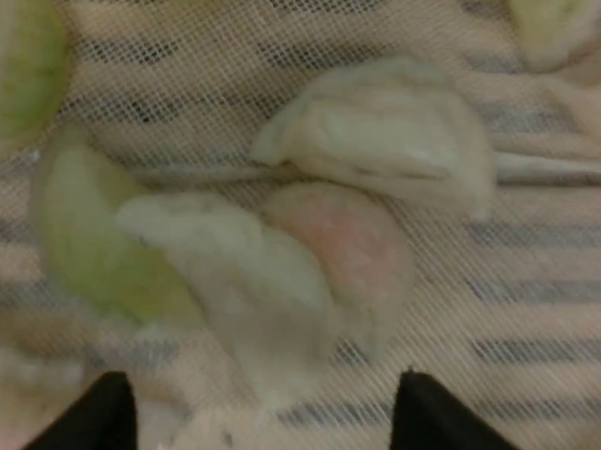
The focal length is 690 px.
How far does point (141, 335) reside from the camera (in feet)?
0.486

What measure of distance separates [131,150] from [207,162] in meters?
0.017

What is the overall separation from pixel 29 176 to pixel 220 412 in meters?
0.066

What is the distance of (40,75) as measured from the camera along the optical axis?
14.2cm

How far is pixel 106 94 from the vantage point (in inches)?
5.90

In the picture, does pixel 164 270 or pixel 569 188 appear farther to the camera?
pixel 569 188

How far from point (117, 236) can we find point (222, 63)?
4.7cm

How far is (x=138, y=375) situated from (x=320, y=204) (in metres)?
0.055

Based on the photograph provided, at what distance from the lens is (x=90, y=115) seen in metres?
0.149

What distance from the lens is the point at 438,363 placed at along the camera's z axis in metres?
0.164

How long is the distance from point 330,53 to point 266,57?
1.5 centimetres

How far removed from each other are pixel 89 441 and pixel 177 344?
6.4cm

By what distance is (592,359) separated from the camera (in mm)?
173

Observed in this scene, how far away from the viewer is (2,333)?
0.463ft

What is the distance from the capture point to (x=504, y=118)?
0.547 ft

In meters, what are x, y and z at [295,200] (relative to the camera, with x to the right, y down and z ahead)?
(-0.001, -0.005, 0.153)

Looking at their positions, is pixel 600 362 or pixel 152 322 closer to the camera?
pixel 152 322

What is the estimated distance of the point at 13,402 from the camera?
0.136 m

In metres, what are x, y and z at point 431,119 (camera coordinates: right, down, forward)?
(0.028, -0.022, 0.150)

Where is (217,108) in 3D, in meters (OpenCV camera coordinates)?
(-0.019, -0.026, 0.155)

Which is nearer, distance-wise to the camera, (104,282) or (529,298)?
(104,282)
